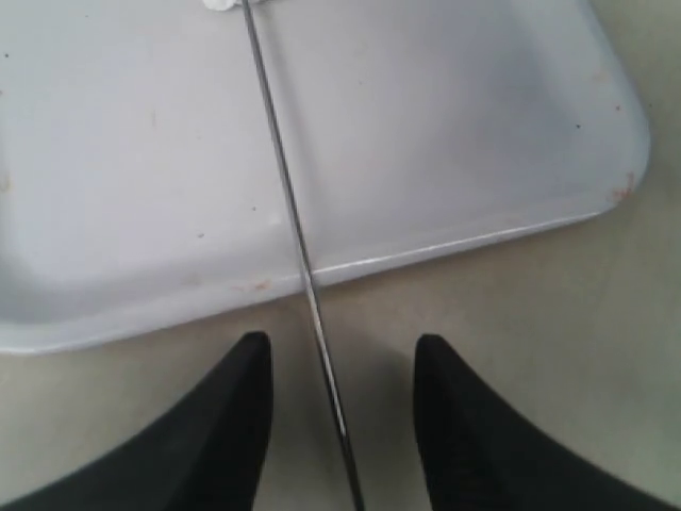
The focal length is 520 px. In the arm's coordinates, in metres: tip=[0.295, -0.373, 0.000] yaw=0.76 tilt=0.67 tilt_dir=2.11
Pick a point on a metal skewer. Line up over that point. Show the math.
Metal skewer: pixel (330, 375)
Where the gripper would land: (338, 372)
Gap right in the image ≈ -0.002 m
Gap up in the image ≈ -0.001 m
Image right, in the arm's axes = (cos(yaw), sin(yaw)) = (cos(0.76), sin(0.76)) = (0.725, 0.689)
Image up, in the arm's axes = (-sin(yaw), cos(yaw)) = (-0.689, 0.725)
Move = gap right × image right + gap up × image up = -0.002 × (0.725, 0.689) + (-0.001) × (-0.689, 0.725) = (-0.001, -0.002) m
Goal = tip + move = (0.295, -0.373) + (-0.001, -0.002) = (0.294, -0.375) m
Distance to move = √((-0.001)² + (-0.002)²) = 0.002 m
Lined up before moving (within 0.02 m)? 0.002 < 0.02, so yes
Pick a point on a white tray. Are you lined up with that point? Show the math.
White tray: pixel (450, 127)
Where the gripper would land: (338, 372)
Gap right in the image ≈ 0.034 m
Gap up in the image ≈ 0.070 m
Image right, in the arm's axes = (cos(yaw), sin(yaw)) = (cos(0.76), sin(0.76)) = (0.725, 0.689)
Image up, in the arm's axes = (-sin(yaw), cos(yaw)) = (-0.689, 0.725)
Move = gap right × image right + gap up × image up = 0.034 × (0.725, 0.689) + 0.070 × (-0.689, 0.725) = (-0.024, 0.074) m
Goal = tip + move = (0.295, -0.373) + (-0.024, 0.074) = (0.271, -0.299) m
Distance to move = √((-0.024)² + 0.074²) = 0.078 m
Lined up (within 0.02 m)? 0.078 ≥ 0.02, so no
